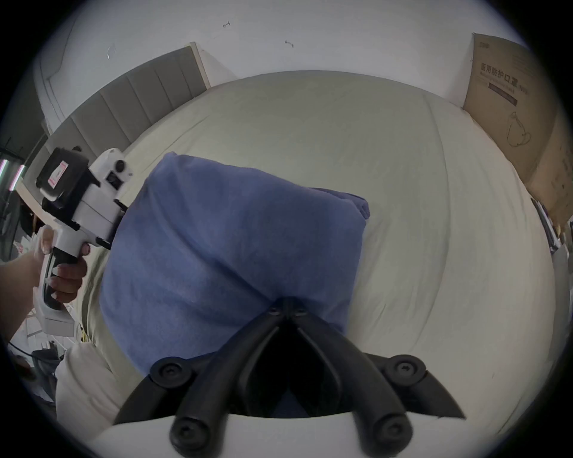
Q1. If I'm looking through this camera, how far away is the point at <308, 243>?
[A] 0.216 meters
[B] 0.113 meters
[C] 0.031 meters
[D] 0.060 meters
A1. [B]

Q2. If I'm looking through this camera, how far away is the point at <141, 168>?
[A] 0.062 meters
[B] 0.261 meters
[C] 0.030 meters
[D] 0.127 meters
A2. [B]

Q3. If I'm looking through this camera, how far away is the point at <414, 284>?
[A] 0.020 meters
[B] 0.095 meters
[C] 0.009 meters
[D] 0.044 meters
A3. [B]

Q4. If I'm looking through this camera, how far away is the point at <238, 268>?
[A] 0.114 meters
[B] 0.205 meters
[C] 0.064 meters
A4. [A]

